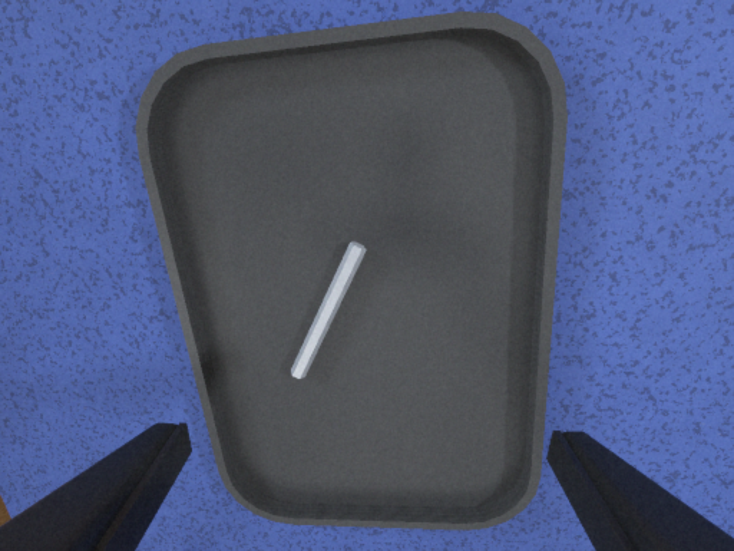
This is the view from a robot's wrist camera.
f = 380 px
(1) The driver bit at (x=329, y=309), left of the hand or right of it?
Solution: left
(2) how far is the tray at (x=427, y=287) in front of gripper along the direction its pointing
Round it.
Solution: 4 inches
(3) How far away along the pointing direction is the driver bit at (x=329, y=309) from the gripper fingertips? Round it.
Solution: 3 inches
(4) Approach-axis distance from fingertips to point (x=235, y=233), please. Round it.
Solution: 4 inches
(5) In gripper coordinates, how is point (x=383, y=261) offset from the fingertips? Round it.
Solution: right 0 inches, up 1 inch, forward 4 inches
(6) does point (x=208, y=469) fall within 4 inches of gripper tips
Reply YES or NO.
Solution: NO
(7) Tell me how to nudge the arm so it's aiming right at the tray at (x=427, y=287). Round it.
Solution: right 1 inch, up 0 inches
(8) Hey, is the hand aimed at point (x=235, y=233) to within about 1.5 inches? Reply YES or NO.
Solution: NO
